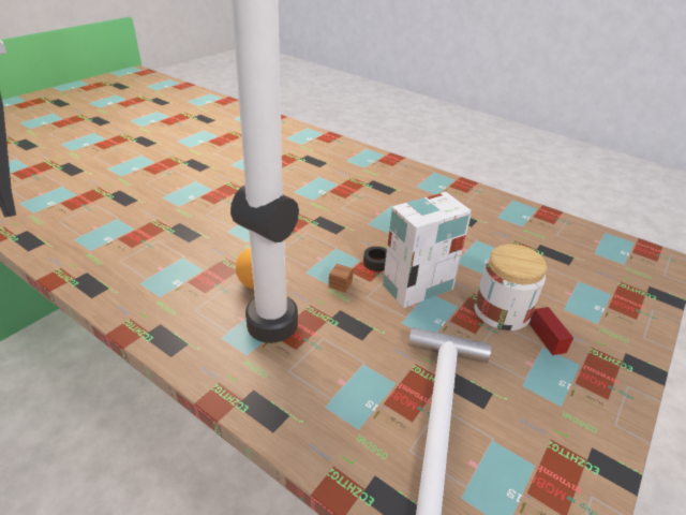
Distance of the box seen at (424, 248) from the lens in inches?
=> I'd estimate 27.7 inches.
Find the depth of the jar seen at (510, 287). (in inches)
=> Maybe 26.7 inches.
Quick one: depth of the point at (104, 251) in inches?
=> Its depth is about 33.2 inches.
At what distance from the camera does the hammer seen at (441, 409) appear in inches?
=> It's roughly 23.2 inches from the lens.
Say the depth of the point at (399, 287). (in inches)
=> Close to 29.7 inches.
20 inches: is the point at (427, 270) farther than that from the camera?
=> Yes.
